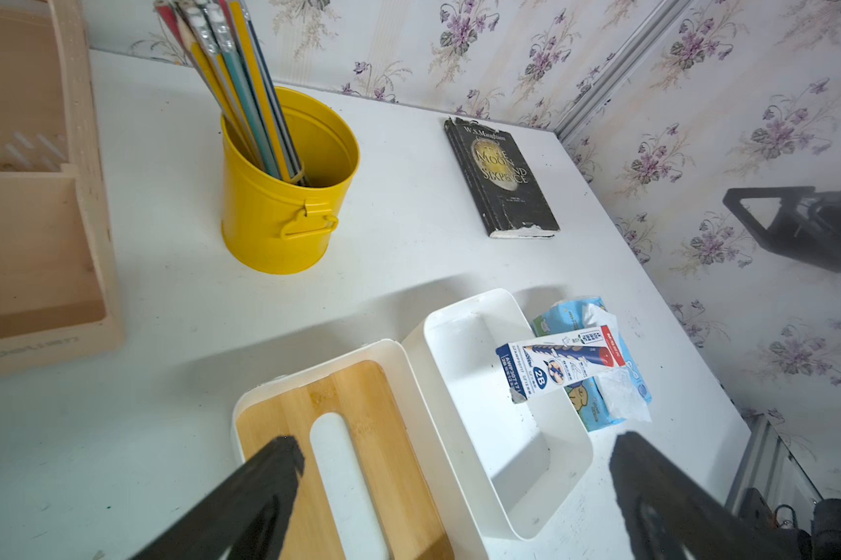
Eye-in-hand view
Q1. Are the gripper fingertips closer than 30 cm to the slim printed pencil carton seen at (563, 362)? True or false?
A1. true

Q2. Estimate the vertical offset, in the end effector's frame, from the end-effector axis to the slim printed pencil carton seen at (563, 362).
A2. 14.3 cm down

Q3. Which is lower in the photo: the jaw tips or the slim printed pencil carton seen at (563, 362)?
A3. the jaw tips

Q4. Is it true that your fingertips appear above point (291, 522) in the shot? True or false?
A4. true

